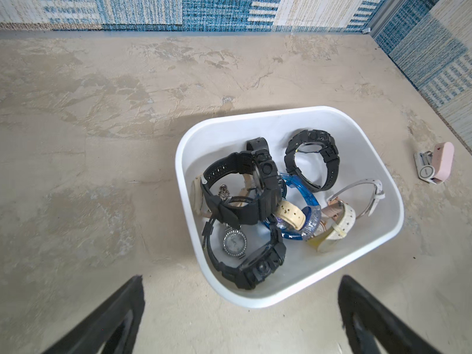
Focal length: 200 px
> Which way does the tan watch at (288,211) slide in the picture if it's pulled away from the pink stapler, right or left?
left
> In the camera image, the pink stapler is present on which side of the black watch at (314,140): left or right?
right
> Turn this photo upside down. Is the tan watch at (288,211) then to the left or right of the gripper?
left
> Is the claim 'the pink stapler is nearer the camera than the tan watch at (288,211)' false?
yes
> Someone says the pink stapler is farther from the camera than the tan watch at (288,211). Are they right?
yes
